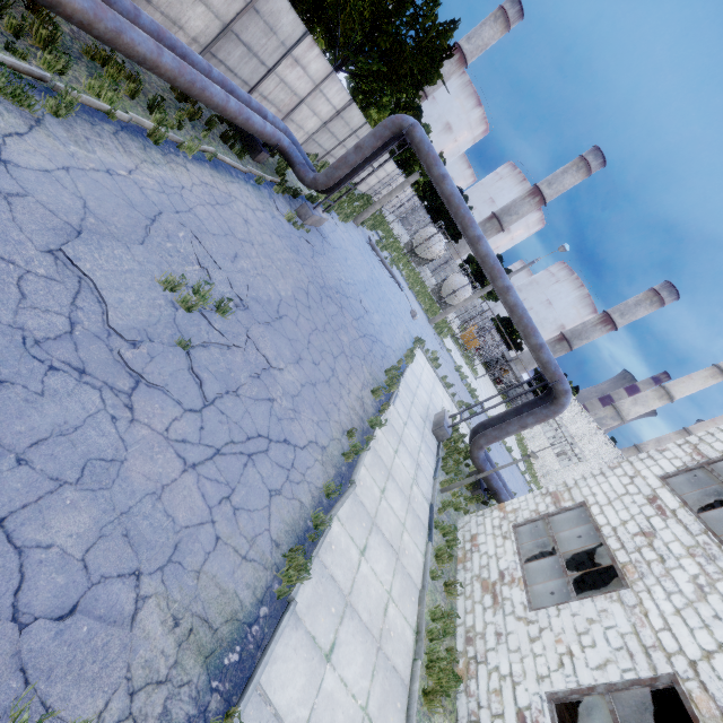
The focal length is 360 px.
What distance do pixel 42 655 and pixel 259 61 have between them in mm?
16746

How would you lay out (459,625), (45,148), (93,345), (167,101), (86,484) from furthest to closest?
(167,101)
(459,625)
(45,148)
(93,345)
(86,484)

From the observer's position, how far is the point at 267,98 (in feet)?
49.4

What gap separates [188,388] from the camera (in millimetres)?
5484

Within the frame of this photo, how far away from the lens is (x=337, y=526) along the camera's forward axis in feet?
22.4

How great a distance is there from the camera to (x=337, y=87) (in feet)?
55.9

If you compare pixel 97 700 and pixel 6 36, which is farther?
pixel 6 36

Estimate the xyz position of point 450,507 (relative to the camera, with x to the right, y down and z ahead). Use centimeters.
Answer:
(287, 474, 1170)

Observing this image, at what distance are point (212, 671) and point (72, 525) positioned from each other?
2.16 metres

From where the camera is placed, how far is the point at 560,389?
13.2m

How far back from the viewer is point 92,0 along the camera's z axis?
6.17 metres

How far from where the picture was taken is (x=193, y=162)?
9.13 m

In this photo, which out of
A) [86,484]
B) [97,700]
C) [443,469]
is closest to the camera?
[97,700]

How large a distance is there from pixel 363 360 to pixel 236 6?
36.7 ft

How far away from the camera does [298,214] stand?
548 inches

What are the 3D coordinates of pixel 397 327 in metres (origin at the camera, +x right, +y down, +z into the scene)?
(1.86, -1.80, 18.86)

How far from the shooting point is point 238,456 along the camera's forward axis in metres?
5.67

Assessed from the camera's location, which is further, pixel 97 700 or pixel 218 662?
pixel 218 662

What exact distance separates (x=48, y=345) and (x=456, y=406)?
19.7m

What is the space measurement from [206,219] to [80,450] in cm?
612

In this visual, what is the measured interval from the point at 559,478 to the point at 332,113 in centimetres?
3561

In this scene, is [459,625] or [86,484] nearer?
[86,484]

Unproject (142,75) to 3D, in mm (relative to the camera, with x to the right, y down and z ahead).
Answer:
(-5522, -7235, 9133)
